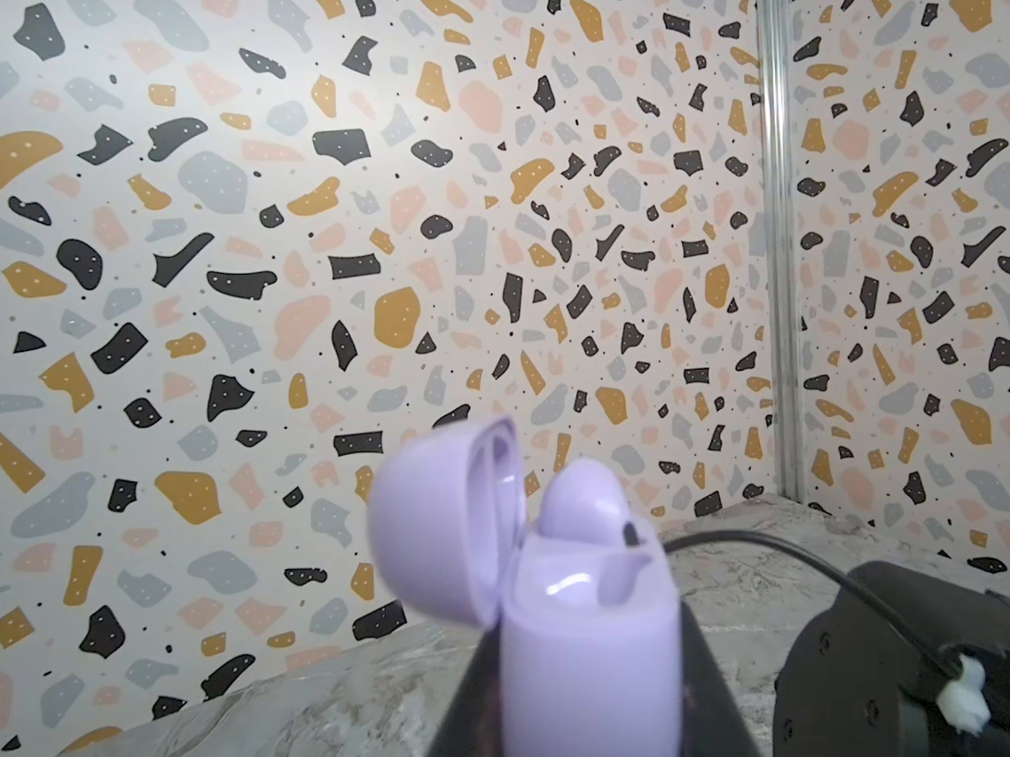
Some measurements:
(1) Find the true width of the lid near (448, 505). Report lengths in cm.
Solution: approx. 2 centimeters
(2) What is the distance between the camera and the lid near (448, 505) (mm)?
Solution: approx. 75 millimeters
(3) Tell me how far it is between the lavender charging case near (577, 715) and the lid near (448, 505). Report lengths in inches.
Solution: approx. 1 inch
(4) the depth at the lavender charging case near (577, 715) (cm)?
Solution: approx. 7 centimeters
